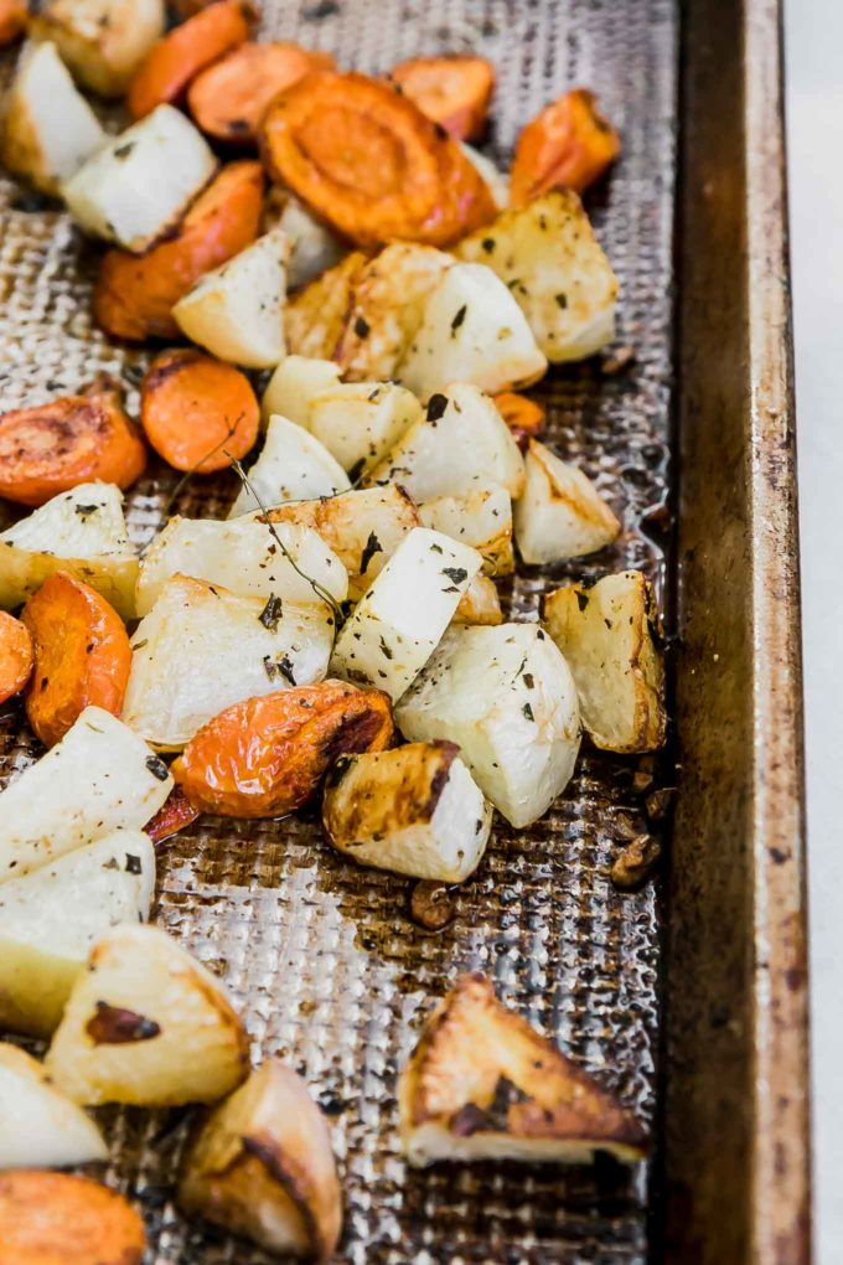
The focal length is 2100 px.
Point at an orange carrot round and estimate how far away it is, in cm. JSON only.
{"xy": [373, 163], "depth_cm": 40.8}
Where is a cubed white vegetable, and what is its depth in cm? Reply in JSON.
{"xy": [216, 656], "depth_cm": 33.8}
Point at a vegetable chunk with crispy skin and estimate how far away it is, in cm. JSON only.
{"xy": [502, 1090], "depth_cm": 29.5}
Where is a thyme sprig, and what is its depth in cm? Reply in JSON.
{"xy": [283, 547], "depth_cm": 34.4}
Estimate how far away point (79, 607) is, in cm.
34.1
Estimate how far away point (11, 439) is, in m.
0.373
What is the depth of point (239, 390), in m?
0.386
